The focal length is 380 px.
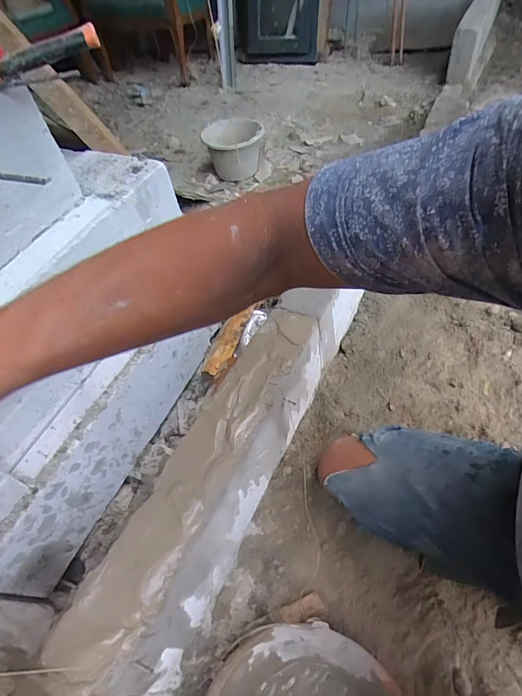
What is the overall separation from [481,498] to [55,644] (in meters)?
0.54

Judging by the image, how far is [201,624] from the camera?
0.60m

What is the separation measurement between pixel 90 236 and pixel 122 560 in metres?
0.51

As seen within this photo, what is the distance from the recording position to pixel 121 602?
18.26 inches

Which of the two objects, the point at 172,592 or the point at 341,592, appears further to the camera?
the point at 341,592

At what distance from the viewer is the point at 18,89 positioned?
22.46 inches

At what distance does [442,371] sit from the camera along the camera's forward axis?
2.972ft

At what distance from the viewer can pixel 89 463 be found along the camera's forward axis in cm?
68.3

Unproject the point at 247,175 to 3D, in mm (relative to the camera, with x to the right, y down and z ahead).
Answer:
(-54, -699, 1551)

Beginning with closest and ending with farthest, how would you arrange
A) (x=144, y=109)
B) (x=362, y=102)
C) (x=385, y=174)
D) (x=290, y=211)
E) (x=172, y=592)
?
(x=385, y=174) < (x=290, y=211) < (x=172, y=592) < (x=362, y=102) < (x=144, y=109)

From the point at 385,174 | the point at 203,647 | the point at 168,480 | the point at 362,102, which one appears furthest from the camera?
the point at 362,102

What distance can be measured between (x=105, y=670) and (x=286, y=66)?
288.1 centimetres

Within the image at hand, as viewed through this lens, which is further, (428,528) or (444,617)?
(444,617)

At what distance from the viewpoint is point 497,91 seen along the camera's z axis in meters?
1.77

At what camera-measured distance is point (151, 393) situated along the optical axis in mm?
806

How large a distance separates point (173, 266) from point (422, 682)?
73.2cm

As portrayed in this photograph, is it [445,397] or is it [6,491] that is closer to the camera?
[6,491]

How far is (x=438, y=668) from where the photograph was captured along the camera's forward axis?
23.69 inches

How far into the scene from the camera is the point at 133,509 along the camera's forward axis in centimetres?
54.6

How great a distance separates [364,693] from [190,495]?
35.8cm

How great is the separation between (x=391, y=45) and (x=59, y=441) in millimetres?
2681

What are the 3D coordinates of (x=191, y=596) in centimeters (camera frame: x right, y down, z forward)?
(-9.8, 35.3, 54.4)

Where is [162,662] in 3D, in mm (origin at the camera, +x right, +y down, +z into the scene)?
(-134, 428, 521)
